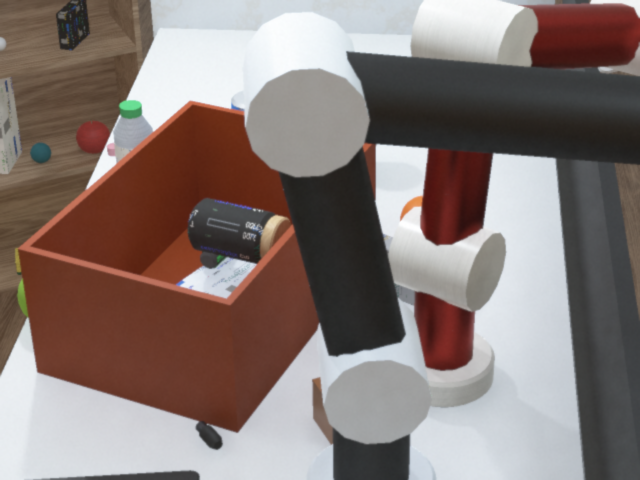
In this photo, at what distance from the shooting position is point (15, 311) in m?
2.906

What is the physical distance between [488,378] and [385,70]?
520mm

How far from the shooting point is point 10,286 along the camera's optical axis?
296.2 centimetres

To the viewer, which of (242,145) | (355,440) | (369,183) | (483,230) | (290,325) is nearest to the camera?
(369,183)

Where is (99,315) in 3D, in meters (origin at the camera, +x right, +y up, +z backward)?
(-0.238, -0.082, -1.524)

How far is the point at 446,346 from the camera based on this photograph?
60.49 inches

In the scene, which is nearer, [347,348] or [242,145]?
[347,348]

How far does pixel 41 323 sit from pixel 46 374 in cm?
7.3

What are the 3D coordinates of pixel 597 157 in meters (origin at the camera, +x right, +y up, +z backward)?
(0.235, 0.070, -1.192)

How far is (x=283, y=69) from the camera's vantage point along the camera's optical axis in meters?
1.112

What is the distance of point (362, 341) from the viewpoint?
1.275 metres

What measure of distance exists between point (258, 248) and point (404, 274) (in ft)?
0.615

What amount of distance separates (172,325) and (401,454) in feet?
0.942

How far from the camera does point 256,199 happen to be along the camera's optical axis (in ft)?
6.032

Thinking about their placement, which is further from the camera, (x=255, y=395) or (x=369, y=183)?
(x=255, y=395)

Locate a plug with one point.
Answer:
(209, 435)

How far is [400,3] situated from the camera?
234.3 centimetres

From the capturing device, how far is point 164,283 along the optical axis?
1466 mm
